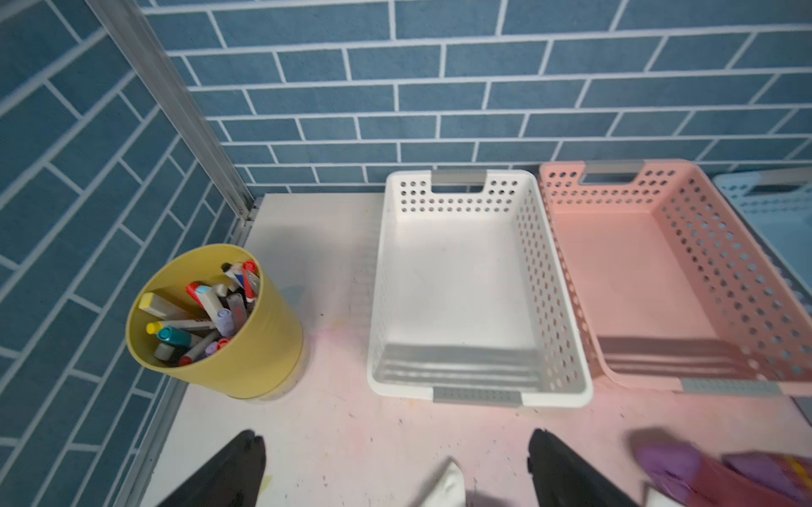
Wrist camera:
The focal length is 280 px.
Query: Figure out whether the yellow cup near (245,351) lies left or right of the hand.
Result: Confirmed: left.
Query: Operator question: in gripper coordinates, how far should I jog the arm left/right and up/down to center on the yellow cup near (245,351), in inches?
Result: Shift 5.1 inches to the left and 3.1 inches down.
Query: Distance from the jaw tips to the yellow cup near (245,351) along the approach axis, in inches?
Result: About 5.0 inches, forward only.
